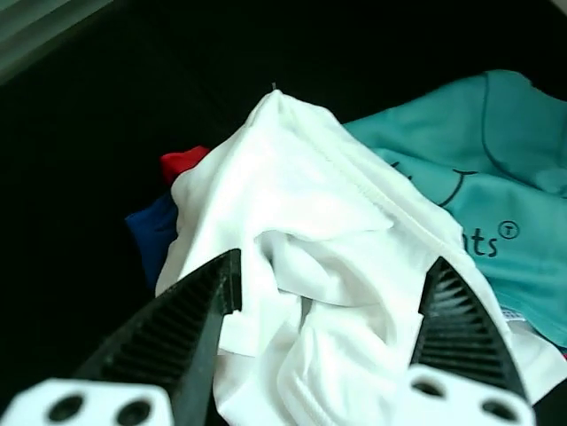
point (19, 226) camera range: 30.1 centimeters
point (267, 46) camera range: 34.1 centimeters
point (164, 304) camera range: 10.0 centimeters
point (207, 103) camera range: 32.7 centimeters
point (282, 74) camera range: 33.5 centimeters
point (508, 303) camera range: 27.8 centimeters
